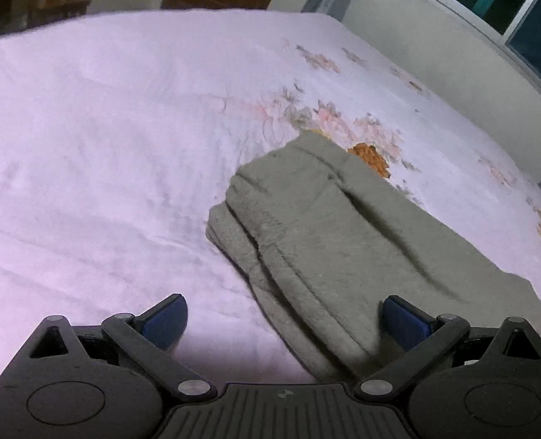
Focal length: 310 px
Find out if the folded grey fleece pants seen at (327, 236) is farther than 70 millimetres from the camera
yes
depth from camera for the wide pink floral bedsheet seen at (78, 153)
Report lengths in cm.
around 16.9 centimetres
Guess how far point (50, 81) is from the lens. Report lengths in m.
around 0.198 metres
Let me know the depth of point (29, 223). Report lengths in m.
around 0.124 metres
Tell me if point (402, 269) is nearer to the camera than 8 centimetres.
no
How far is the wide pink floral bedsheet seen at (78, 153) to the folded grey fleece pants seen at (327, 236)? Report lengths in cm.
around 16.3 centimetres
